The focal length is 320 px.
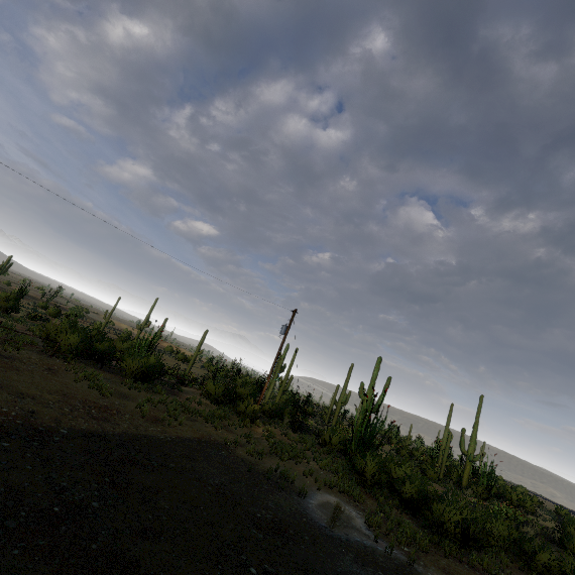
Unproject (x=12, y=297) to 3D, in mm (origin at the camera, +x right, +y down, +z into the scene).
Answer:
(-41667, 1423, 50303)

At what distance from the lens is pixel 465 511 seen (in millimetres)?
12025

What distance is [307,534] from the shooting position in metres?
8.58

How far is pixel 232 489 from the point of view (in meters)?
9.34

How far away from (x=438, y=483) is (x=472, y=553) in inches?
835

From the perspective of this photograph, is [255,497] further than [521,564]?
No

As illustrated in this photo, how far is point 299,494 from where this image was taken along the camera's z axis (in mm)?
11330

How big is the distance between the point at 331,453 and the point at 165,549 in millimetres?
18298

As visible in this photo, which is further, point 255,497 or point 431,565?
point 431,565

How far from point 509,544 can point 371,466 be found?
22.1 ft

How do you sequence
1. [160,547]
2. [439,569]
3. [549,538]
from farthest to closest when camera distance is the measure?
[549,538] → [439,569] → [160,547]

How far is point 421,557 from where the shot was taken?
1053cm

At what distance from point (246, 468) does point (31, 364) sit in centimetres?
963

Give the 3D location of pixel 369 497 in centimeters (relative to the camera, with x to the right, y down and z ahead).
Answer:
(394, 998, 1565)

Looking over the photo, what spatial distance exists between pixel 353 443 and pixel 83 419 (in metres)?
16.8

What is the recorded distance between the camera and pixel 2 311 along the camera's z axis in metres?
31.3

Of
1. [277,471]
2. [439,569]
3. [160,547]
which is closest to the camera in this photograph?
[160,547]

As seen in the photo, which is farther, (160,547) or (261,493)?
(261,493)

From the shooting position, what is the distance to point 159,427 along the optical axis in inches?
503

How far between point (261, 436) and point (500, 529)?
12237 mm

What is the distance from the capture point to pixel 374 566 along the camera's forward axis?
8.38 m

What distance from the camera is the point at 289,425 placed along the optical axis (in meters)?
25.7

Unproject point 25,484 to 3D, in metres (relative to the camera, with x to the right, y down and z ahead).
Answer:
(-4.35, 3.28, 5.64)
